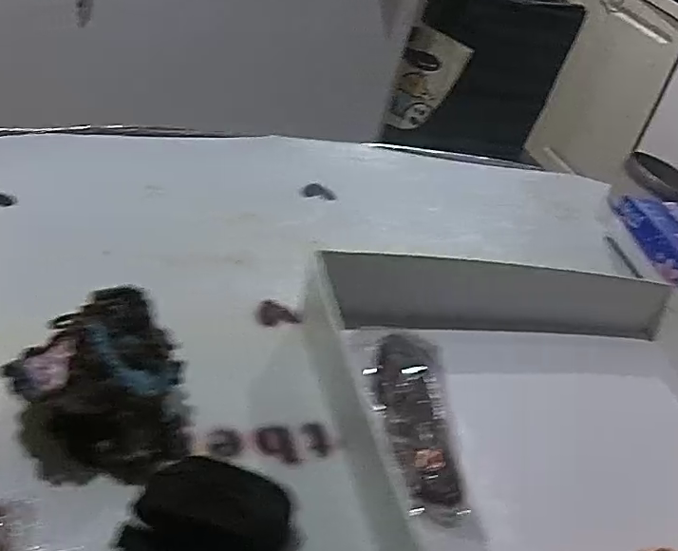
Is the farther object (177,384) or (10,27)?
(10,27)

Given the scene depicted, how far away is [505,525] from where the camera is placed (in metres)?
0.358

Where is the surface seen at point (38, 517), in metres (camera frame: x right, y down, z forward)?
(-0.139, 0.107, 0.291)

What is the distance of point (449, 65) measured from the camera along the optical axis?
141.3 cm

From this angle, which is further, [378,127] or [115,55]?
[378,127]

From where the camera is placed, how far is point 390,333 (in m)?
0.440

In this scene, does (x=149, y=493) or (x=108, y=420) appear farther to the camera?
(x=108, y=420)

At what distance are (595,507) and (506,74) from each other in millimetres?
1255

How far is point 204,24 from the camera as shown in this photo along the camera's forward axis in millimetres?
1166

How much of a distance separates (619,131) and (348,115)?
4.083ft

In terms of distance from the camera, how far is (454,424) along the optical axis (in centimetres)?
41.0

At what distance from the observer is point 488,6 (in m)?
1.357

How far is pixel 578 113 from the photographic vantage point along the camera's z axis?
240.8 centimetres

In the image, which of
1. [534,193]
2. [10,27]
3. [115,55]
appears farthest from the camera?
[115,55]

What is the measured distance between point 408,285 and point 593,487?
17.5 cm

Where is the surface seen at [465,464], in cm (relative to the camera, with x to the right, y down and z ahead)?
(7.3, 10.5, 38.7)

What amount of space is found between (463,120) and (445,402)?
1.203m

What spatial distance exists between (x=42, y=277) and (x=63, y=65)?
0.835 meters

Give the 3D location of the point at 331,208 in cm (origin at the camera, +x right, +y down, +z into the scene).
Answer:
(-0.5, -5.5, 57.9)

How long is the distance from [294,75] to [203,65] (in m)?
0.171

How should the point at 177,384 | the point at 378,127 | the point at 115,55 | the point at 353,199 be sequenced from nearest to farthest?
the point at 177,384 < the point at 353,199 < the point at 115,55 < the point at 378,127

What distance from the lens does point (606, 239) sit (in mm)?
692

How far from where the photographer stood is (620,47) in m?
2.190
